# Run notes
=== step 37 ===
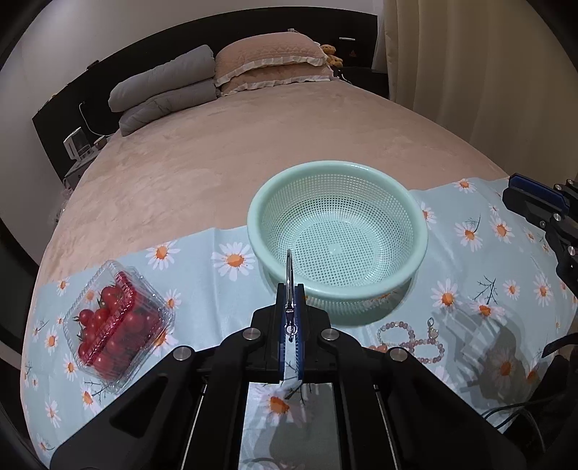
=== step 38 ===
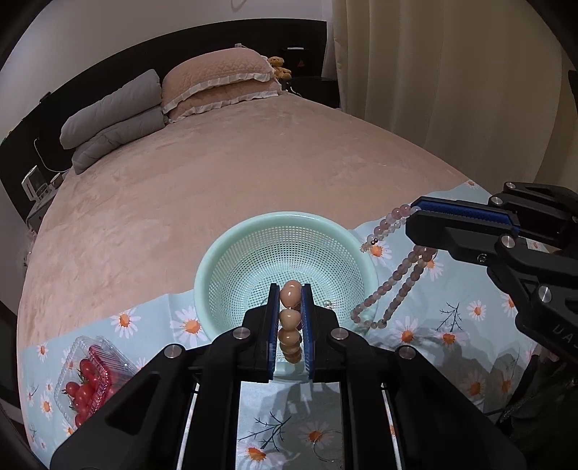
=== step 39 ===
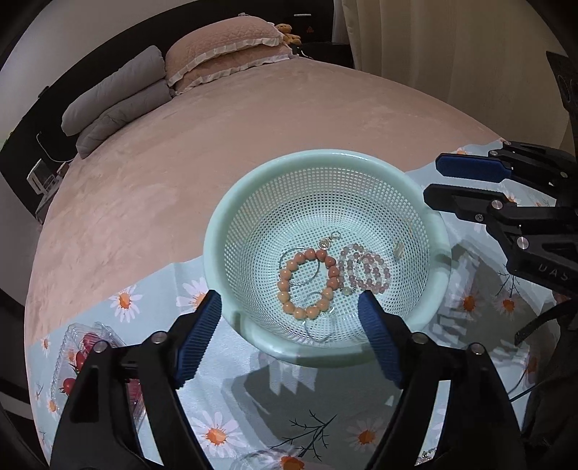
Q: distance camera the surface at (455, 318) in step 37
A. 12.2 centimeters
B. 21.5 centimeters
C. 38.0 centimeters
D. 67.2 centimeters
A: B.
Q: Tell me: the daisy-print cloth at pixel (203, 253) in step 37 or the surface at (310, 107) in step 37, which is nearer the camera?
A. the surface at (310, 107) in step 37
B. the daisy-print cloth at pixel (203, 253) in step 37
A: B.
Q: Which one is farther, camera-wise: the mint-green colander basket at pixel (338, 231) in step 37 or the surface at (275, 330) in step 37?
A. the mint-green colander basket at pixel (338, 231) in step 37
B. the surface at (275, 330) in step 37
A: A.
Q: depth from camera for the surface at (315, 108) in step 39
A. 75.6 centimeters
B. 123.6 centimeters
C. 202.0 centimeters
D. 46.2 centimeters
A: D.
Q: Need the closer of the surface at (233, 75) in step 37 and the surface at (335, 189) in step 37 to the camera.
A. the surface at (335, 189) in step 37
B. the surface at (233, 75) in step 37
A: A.
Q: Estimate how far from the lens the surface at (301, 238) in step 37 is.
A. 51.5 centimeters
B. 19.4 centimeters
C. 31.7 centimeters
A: C.
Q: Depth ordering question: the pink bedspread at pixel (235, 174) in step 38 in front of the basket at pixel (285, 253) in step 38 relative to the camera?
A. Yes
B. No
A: B.
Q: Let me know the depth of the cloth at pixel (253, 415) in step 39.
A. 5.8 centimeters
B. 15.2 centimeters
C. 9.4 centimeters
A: B.
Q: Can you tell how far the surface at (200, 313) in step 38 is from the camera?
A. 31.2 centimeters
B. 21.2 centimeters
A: B.
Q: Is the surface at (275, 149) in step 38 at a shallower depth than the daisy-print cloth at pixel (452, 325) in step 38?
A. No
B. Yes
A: A.
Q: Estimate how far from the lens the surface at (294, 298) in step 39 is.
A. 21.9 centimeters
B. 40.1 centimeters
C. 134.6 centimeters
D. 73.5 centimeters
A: A.
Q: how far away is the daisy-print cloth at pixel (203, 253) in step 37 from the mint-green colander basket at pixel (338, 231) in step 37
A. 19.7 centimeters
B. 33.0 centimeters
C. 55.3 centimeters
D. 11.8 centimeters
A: A.
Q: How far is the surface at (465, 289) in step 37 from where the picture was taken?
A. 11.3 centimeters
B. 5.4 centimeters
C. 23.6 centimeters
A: C.
